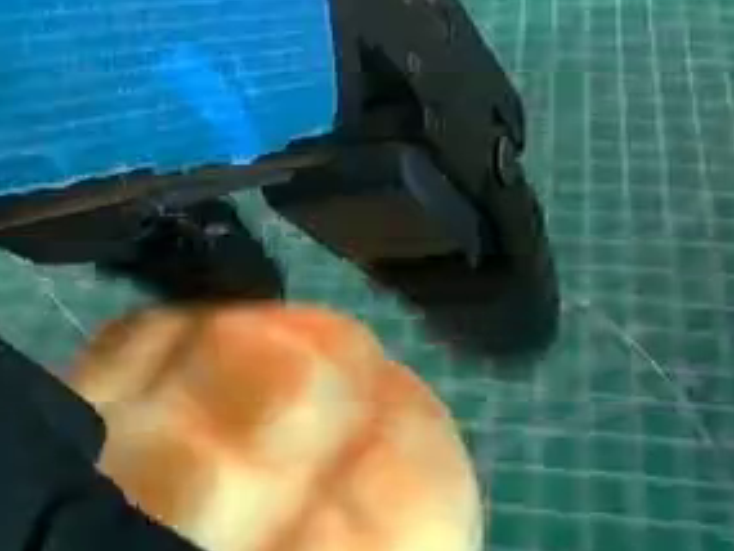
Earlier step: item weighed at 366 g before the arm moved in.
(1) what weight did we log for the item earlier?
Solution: The logged weight was 366 g.
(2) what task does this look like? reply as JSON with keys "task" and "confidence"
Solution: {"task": "handling or picking up a bread-like item over a green gridded mat", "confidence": "low"}
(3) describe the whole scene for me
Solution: A golden-brown and cream bread-like item sits at the bottom of the view, next to dark black parts that look like a gripper. A bright blue panel fills the upper left, and a green surface with pale grid lines lies behind everything. The picture is quite blurry.
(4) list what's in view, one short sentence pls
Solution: There's a bread-like bun, black gripper-like parts, a bright blue panel and a green surface with grid lines.
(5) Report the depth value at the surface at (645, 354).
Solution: ~214 millimeters
